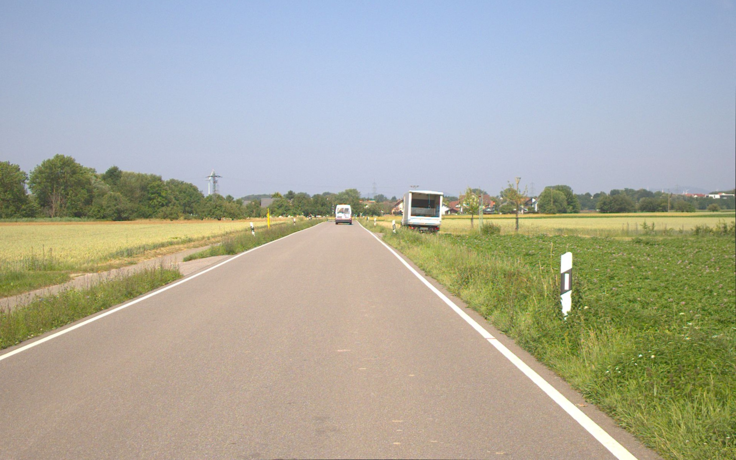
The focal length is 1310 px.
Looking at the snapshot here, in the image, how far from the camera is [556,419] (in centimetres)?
975

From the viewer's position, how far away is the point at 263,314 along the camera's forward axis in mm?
19178

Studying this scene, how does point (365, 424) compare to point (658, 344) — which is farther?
point (658, 344)

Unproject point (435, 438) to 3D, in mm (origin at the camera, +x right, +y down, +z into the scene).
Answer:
(469, 1418, 8794)

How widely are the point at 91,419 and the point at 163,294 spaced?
15.6 m

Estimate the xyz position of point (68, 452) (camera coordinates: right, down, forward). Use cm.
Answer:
(-191, 145, 842)

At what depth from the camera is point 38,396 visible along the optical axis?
11.3 m

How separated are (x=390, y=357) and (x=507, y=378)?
1.95 metres

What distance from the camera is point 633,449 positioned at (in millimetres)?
8501

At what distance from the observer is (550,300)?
55.2 ft

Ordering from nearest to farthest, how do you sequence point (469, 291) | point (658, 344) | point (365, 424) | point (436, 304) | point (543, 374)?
point (365, 424), point (658, 344), point (543, 374), point (436, 304), point (469, 291)

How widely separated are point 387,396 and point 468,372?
5.84ft

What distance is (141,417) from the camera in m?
9.78

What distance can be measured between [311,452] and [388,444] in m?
0.56

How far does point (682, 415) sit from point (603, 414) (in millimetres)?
1353

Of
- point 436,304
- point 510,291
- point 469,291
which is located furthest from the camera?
point 469,291

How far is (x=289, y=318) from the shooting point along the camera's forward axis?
18243 mm

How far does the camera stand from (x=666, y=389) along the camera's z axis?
30.8ft

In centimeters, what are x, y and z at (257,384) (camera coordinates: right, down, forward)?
(-94, 137, 1135)

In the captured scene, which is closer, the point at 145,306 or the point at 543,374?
the point at 543,374

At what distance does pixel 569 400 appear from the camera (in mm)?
10698

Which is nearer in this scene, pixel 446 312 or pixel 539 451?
pixel 539 451

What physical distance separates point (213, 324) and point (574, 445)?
9.80 metres
